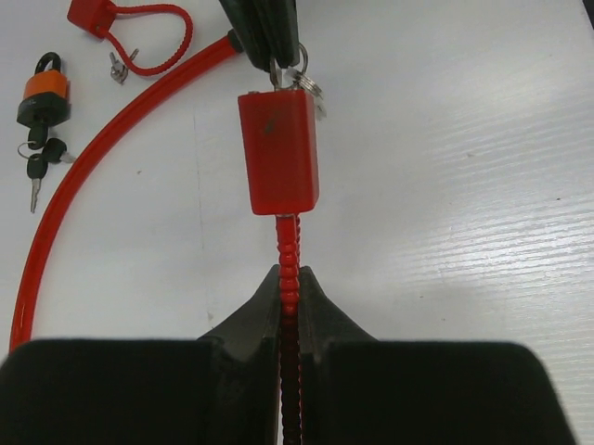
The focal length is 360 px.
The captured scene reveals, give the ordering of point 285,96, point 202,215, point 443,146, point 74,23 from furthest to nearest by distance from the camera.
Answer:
point 74,23
point 202,215
point 443,146
point 285,96

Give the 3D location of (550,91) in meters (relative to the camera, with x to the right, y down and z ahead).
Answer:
(0.126, -0.068, 0.178)

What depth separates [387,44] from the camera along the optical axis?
0.216m

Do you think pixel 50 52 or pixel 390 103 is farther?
pixel 50 52

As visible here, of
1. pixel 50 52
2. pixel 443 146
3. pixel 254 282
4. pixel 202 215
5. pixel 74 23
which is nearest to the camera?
pixel 443 146

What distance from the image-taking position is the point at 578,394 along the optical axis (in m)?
0.155

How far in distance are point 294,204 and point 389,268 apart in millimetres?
116

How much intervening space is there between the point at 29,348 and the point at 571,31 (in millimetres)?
244

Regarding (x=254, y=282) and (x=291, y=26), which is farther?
(x=254, y=282)

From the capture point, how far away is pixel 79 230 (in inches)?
11.59

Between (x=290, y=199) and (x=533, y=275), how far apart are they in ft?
0.454

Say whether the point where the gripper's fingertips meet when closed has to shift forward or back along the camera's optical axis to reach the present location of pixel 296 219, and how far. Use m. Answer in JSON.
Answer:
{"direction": "back", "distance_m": 0.049}

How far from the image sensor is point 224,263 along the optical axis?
23.4 cm

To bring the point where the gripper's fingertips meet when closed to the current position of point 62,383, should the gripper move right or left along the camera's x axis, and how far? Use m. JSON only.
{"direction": "left", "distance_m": 0.017}

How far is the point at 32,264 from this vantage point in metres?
0.298

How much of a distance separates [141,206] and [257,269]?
0.112 meters

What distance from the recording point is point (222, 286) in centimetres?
23.2

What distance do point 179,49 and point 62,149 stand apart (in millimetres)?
142

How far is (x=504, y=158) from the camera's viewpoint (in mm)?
181

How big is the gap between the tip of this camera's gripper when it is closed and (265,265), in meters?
0.076

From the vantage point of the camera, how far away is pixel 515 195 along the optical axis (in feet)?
0.580

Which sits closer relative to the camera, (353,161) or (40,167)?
(353,161)

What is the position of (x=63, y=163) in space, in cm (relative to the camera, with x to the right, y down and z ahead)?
(-20.9, -5.7, 31.8)

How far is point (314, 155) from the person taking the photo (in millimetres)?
93

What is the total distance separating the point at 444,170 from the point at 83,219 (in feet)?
0.902

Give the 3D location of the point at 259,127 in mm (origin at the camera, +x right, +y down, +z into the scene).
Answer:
(-10, -24, 88)

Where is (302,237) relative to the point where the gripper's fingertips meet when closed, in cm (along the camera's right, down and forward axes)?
(0.5, -1.2, 6.7)
